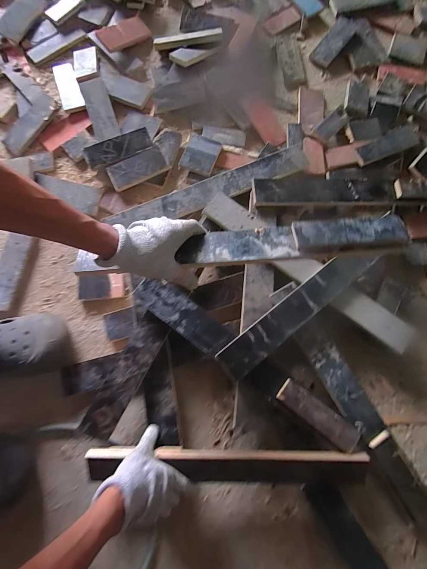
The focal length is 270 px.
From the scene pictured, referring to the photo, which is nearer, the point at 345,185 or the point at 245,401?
the point at 245,401

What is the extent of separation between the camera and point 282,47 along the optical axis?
79.0 cm

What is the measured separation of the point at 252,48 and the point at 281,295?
71.9cm

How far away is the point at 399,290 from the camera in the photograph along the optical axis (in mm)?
616

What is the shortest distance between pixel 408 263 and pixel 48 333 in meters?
0.798

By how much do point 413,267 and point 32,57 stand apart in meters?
1.163

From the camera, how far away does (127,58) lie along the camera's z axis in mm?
784

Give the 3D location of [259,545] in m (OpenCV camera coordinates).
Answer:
(0.087, 0.493, 0.516)

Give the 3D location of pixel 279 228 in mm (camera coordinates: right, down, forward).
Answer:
(107, -91, 443)

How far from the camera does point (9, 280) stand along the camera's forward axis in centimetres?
62.4

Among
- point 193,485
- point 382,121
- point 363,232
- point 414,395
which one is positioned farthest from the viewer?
point 382,121

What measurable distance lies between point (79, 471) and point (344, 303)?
63.5 centimetres

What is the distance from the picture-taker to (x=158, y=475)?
1.443 feet

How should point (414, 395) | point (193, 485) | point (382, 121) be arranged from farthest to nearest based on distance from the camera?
point (382, 121) → point (414, 395) → point (193, 485)

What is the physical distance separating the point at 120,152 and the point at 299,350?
0.622 meters

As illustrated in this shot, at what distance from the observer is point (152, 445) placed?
1.596 ft

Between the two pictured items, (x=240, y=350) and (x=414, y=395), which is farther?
(x=414, y=395)

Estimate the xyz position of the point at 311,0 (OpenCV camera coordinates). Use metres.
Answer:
(0.296, -0.858, 0.825)

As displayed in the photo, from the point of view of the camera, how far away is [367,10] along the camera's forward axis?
80.0cm

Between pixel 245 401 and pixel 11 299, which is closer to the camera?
pixel 245 401

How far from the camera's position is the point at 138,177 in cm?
67.7

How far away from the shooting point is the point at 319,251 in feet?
1.341

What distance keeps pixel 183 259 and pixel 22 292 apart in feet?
1.463
